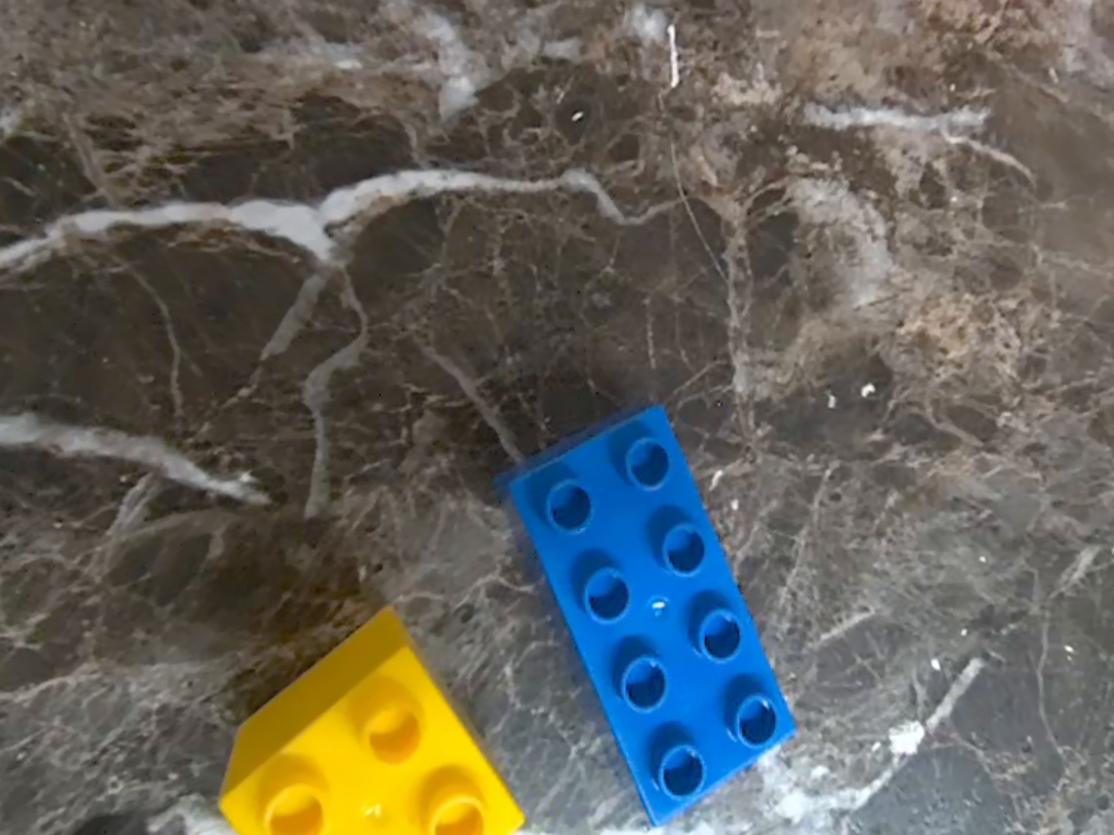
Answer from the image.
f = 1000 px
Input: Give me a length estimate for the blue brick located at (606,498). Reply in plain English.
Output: Roughly 6.4cm at its longest.
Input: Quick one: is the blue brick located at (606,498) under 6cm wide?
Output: Yes.
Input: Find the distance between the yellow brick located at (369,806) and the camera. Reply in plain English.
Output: Approximately 14.3cm.
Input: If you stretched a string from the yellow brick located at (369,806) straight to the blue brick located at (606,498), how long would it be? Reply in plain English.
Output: Straight line: 6.0cm.
